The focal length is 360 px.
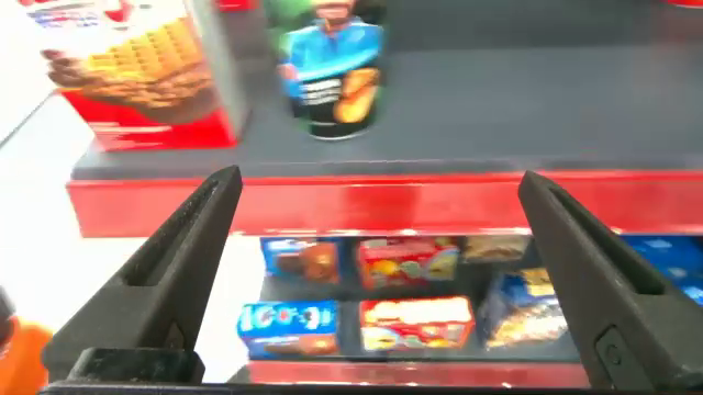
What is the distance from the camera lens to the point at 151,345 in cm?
6.9

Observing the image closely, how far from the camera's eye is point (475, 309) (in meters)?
0.538

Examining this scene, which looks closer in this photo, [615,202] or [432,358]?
[615,202]

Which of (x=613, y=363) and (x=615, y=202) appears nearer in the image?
(x=613, y=363)

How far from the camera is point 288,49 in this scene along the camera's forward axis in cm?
19.3

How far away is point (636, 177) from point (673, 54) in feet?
0.486

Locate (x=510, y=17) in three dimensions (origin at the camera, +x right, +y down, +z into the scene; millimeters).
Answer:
(140, -163, 314)

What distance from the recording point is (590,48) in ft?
0.908

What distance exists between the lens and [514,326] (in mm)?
450

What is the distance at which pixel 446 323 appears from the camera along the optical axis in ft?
1.513

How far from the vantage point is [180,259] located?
83 mm

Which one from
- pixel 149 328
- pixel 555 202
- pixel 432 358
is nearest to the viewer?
pixel 149 328

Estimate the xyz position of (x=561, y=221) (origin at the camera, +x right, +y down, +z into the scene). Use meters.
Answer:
(0.058, 0.005, 0.097)

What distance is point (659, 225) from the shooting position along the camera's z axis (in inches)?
8.35

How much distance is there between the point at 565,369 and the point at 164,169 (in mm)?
551

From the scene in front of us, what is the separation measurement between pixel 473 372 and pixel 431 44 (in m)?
0.434

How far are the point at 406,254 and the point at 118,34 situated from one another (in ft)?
1.413

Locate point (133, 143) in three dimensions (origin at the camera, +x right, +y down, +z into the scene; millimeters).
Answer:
(-138, -37, 227)

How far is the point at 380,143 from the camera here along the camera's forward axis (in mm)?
220

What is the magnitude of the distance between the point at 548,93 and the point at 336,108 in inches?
5.84

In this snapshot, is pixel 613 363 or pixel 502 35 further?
pixel 502 35

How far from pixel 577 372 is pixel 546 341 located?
0.203 ft

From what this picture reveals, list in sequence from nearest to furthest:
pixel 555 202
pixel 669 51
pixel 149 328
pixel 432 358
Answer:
1. pixel 149 328
2. pixel 555 202
3. pixel 669 51
4. pixel 432 358
